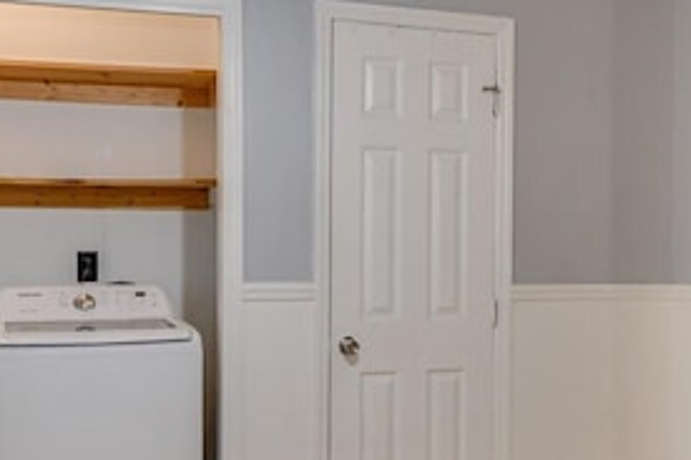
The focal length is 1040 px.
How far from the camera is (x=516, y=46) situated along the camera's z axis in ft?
12.5

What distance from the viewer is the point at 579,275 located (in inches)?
152

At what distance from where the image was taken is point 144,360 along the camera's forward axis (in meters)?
3.41

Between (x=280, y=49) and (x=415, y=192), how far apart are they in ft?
2.24

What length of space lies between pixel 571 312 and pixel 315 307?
99 centimetres

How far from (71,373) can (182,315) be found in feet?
3.20

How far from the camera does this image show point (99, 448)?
3.35m

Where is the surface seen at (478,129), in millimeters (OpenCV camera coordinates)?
(483, -362, 3736)

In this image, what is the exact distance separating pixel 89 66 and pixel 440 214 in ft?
4.67

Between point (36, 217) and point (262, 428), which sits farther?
point (36, 217)

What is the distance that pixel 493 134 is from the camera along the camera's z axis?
12.3 ft

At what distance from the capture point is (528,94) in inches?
150

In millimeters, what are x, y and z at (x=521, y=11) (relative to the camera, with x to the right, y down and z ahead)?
(649, -804, 3810)

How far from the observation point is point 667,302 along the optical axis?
3.91 m

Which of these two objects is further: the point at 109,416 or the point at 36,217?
the point at 36,217

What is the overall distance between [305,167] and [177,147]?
0.95m

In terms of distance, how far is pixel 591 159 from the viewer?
389cm

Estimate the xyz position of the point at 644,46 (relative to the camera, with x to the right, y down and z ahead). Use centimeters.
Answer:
(116, -71, 397)

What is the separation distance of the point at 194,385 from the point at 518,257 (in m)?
1.25

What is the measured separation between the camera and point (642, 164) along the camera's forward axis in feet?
13.0
